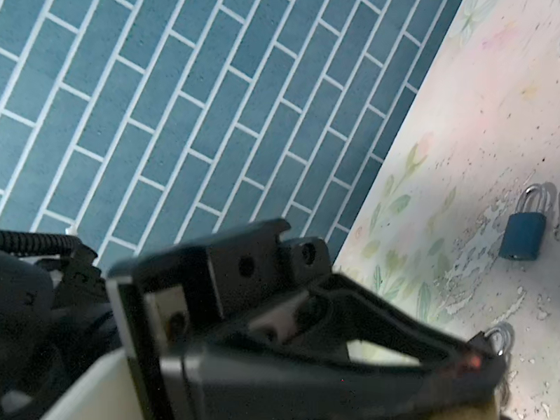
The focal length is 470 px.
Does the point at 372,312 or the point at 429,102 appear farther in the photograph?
the point at 429,102

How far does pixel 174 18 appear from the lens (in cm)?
72.5

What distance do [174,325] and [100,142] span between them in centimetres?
63.4

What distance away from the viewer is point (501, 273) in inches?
14.32

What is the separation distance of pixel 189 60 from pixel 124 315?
0.63 meters

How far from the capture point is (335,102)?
2.519ft

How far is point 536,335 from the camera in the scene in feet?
0.99

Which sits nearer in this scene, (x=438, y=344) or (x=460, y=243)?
(x=438, y=344)

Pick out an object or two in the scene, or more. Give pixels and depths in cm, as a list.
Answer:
- blue padlock (523, 234): 33.9 cm

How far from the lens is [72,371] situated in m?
0.20

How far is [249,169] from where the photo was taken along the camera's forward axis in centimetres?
77.4

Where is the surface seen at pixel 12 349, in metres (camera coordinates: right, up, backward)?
(-0.084, -0.044, -0.188)

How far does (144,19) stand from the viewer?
2.366 ft

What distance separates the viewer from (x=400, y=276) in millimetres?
526

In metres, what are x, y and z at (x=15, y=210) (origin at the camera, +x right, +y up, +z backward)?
(-0.326, -0.004, -0.751)

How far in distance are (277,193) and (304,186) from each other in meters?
0.04

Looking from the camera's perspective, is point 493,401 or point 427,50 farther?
point 427,50

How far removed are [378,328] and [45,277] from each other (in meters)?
0.13
